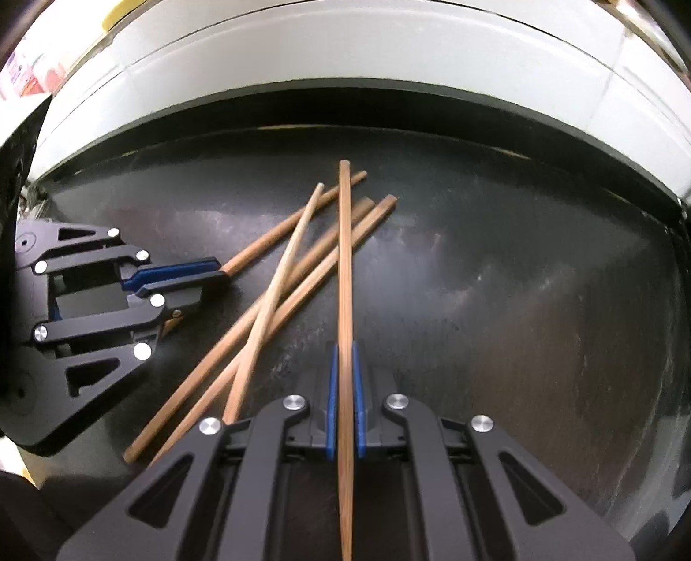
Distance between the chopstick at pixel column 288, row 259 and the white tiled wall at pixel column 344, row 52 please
16.5 cm
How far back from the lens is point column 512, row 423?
10.6 cm
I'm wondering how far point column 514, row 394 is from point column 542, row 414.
2.4 cm
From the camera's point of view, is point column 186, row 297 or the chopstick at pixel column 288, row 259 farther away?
The chopstick at pixel column 288, row 259
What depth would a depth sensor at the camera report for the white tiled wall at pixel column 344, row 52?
15.1 cm
